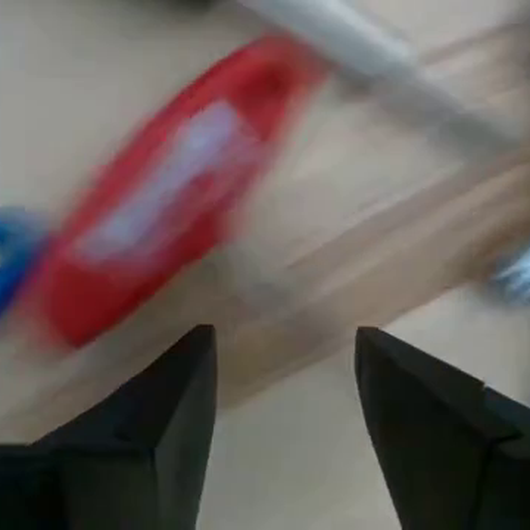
> Planning a pinch grasp on the red handle: how wide is it, in centimetres? Number only.
2.8
> Range to the red handle, in centimetres? Number only.
9.7
> What would the red handle measure tip to tip, in centimetres? Number only.
8.9
